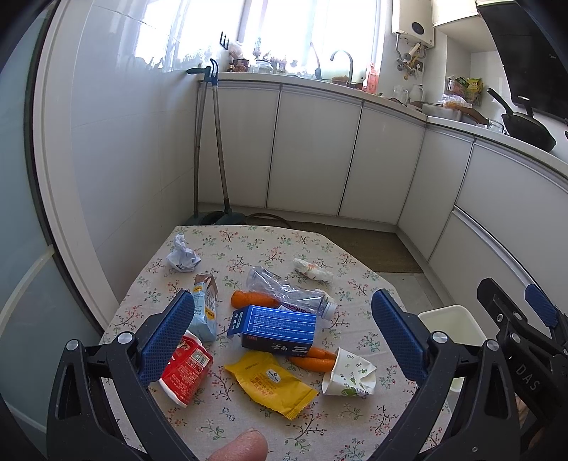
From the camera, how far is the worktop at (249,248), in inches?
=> About 21.0 in.
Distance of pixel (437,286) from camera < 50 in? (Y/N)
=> Y.
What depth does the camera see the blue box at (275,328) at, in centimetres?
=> About 30.2 cm.
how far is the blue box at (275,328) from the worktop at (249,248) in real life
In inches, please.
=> About 10.4 in.
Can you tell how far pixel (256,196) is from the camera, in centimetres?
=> About 113.2 cm.
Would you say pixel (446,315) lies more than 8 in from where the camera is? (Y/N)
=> Y.
